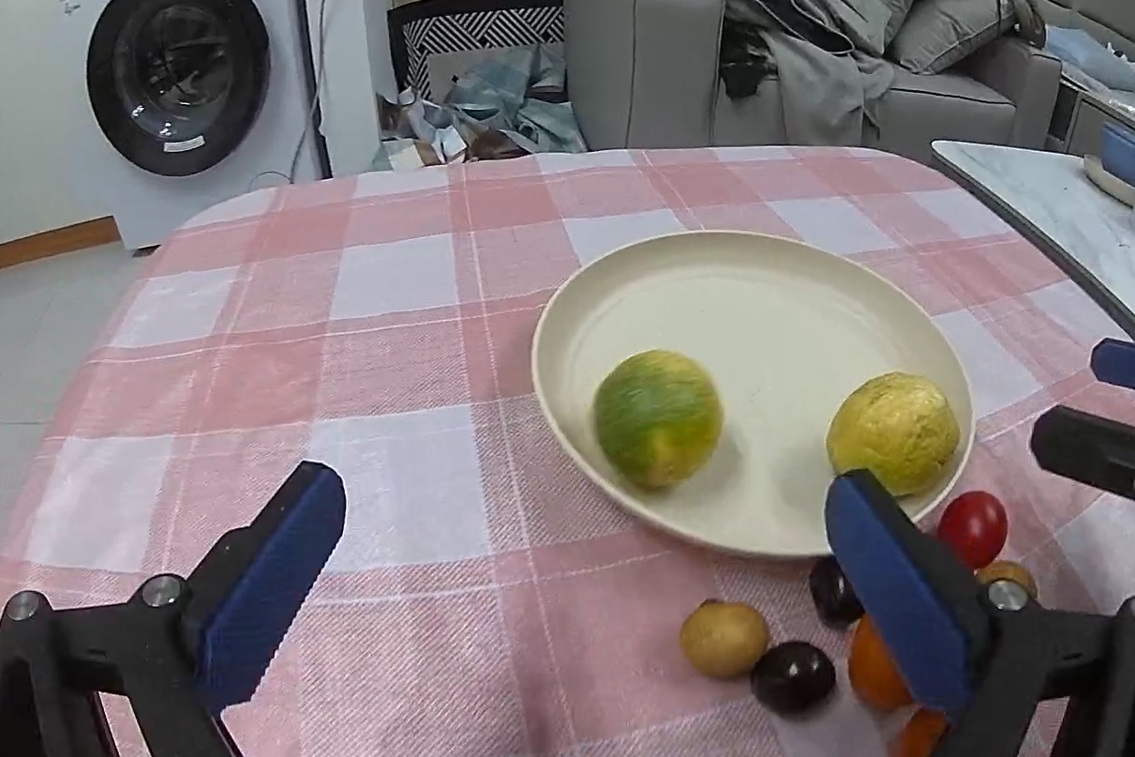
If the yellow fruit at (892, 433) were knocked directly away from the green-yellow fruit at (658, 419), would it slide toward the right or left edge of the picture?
right
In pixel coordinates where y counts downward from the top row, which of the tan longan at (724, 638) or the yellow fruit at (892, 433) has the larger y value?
the tan longan
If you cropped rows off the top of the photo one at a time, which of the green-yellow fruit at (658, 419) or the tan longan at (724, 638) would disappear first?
the green-yellow fruit
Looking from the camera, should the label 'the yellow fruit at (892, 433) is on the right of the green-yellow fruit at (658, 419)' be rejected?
no
